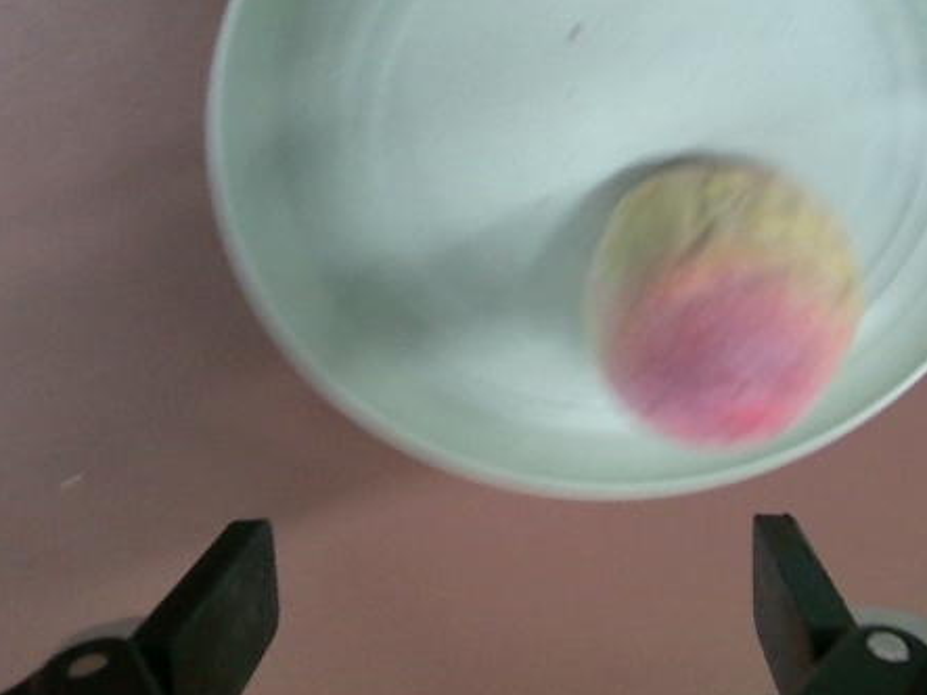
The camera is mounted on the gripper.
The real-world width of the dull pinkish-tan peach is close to 7.6 cm.
